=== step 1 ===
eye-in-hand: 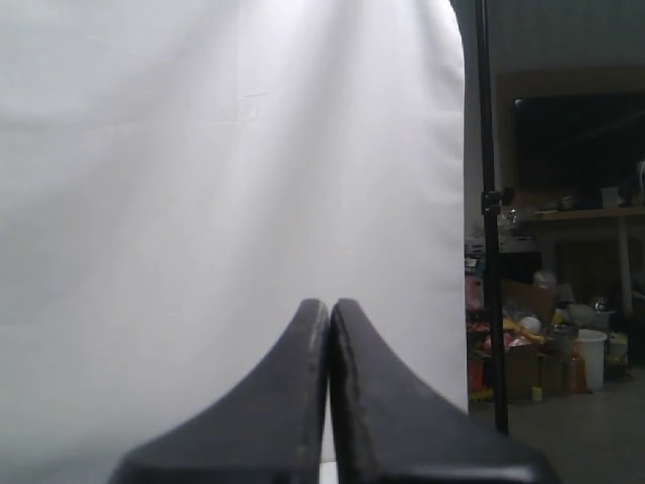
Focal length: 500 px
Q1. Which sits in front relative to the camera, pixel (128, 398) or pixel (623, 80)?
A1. Pixel (128, 398).

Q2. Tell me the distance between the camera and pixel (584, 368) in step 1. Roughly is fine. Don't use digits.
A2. Three hundred thirty-eight centimetres.

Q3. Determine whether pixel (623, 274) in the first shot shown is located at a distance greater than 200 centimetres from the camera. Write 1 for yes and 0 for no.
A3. 1

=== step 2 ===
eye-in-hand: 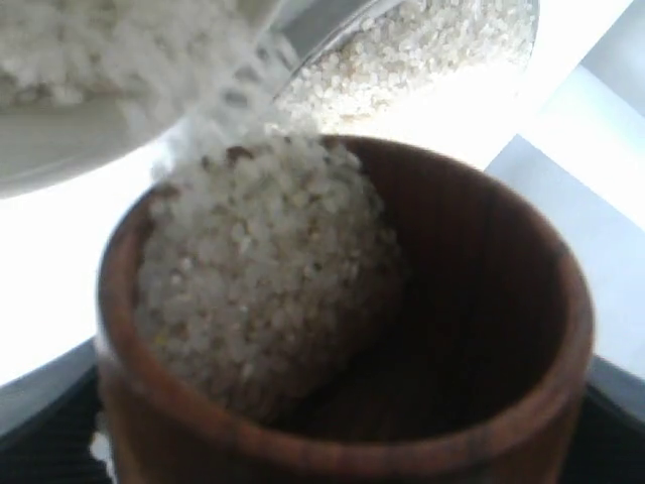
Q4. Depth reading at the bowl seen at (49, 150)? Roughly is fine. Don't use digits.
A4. Ten centimetres.

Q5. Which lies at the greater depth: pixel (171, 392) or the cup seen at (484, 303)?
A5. The cup seen at (484, 303).

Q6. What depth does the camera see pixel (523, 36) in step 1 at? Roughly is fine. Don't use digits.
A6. Three hundred eighty centimetres.

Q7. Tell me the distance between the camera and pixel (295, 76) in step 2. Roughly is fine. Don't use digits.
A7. Fifteen centimetres.

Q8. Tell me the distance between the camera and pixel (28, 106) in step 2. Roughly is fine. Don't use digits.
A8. Ten centimetres.

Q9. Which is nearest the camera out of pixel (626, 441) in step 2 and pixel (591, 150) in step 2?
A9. Pixel (626, 441) in step 2.

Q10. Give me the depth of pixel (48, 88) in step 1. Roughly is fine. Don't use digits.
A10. Seventy centimetres.

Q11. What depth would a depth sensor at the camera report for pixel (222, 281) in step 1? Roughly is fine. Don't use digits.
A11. Seventy-four centimetres.

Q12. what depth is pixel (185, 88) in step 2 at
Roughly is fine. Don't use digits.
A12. Eleven centimetres.

